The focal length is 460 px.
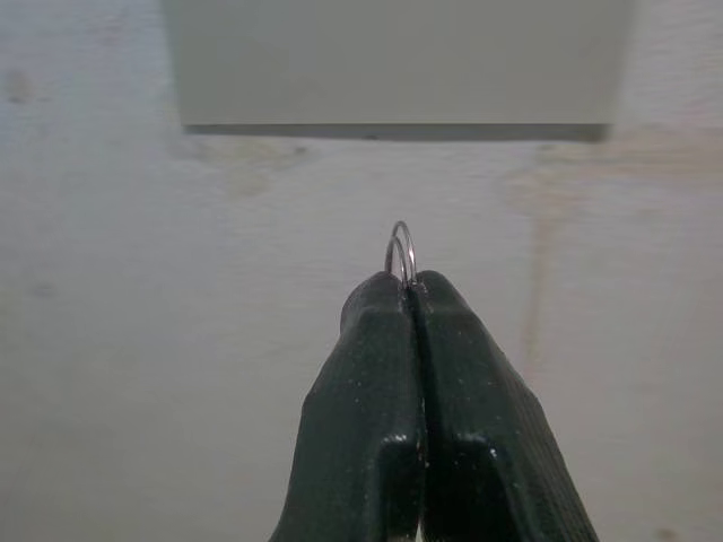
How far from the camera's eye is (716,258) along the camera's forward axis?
1.031ft

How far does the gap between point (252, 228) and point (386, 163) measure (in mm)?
121

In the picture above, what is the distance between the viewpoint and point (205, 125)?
341 mm

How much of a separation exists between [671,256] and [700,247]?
0.060ft

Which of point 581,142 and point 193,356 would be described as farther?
point 193,356

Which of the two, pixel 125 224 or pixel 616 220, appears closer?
pixel 616 220

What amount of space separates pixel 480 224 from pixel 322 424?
0.292 m

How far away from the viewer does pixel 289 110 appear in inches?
12.80

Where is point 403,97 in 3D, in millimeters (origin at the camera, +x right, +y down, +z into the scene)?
(29, -113, 308)

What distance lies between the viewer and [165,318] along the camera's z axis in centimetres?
42.0

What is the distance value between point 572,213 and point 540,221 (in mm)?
21

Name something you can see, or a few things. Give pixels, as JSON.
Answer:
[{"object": "thin metal key ring", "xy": [397, 245]}]

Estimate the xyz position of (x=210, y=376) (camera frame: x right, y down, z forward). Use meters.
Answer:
(-0.143, 0.105, 0.436)

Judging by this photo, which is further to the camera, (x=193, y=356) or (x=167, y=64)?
(x=193, y=356)

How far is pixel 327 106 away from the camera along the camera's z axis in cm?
32.0

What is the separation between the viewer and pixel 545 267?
0.337 meters

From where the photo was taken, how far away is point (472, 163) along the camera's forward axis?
0.317m

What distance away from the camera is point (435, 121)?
31.0cm
